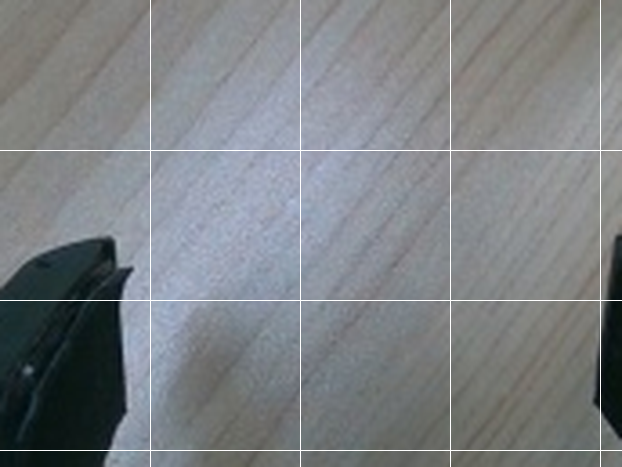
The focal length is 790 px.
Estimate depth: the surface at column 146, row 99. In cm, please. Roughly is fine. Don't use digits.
fourteen centimetres
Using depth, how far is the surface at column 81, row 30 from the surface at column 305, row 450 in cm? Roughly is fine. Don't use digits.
nine centimetres
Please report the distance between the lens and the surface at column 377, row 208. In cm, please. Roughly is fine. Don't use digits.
fourteen centimetres
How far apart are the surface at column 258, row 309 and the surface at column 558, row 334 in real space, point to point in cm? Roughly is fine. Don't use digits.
five centimetres
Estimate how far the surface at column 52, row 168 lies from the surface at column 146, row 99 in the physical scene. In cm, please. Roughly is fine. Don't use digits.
two centimetres
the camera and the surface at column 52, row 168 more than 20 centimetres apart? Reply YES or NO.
NO
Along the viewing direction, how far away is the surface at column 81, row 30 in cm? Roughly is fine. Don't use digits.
fourteen centimetres
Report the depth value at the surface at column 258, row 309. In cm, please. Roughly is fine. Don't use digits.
thirteen centimetres
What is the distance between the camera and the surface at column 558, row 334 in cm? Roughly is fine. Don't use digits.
thirteen centimetres
